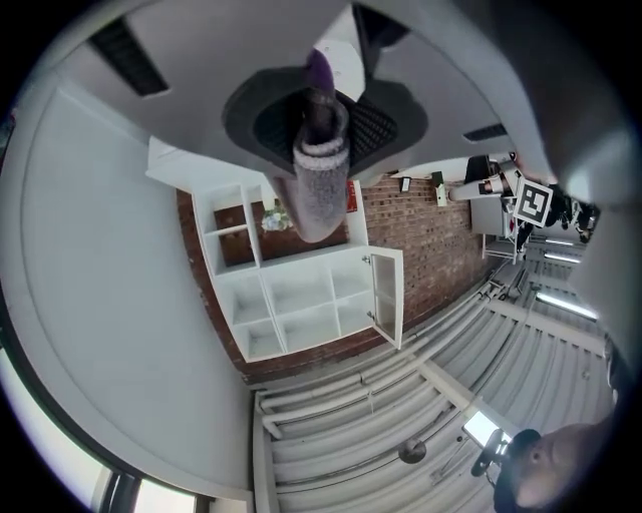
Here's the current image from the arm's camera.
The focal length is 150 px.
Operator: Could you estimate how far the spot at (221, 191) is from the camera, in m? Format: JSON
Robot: {"estimate_m": 0.76}
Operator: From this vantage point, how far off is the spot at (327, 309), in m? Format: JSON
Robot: {"estimate_m": 1.22}
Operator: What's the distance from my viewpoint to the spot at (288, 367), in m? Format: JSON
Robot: {"estimate_m": 1.35}
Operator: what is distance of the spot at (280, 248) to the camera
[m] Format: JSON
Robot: {"estimate_m": 1.15}
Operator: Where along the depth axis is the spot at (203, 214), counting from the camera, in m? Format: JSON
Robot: {"estimate_m": 0.75}
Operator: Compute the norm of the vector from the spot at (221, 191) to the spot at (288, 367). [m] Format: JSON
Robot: {"estimate_m": 1.66}
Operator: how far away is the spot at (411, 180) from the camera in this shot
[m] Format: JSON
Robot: {"estimate_m": 1.33}
